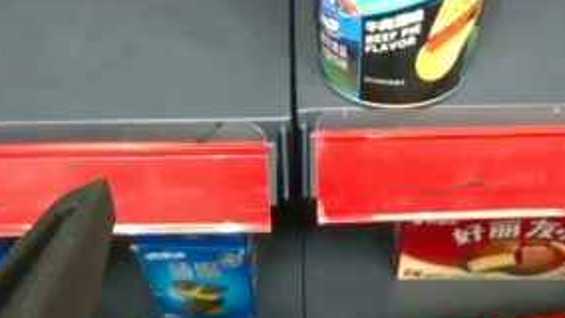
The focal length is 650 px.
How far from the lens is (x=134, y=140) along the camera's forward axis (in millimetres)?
281

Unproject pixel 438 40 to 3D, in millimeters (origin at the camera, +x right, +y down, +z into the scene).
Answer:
(63, -47, 262)

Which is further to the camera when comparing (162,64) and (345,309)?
(345,309)

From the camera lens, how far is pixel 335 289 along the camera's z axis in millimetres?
698

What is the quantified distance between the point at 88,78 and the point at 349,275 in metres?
0.479

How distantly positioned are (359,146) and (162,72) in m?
0.090

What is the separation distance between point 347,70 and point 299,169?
1.99 inches

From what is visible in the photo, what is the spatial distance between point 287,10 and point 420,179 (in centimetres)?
9.9

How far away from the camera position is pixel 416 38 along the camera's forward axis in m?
0.260

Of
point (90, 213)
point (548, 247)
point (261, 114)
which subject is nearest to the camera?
point (90, 213)

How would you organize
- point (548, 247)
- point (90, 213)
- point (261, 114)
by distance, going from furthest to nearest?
point (548, 247) > point (261, 114) > point (90, 213)

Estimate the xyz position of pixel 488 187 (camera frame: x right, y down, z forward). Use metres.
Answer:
(0.094, 0.013, 0.292)

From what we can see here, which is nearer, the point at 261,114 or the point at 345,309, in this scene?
the point at 261,114

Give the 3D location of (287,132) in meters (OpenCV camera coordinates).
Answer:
(0.003, -0.011, 0.282)

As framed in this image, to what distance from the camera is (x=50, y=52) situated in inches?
11.68

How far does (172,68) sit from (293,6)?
2.62 inches

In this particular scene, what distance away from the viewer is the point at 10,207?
0.960 ft

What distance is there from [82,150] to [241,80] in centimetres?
7.3

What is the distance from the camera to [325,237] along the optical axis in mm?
738

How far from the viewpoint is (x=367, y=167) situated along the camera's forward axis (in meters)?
0.289

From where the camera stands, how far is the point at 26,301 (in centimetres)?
9.2

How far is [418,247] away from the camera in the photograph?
0.664 metres

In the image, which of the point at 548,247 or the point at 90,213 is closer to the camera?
the point at 90,213
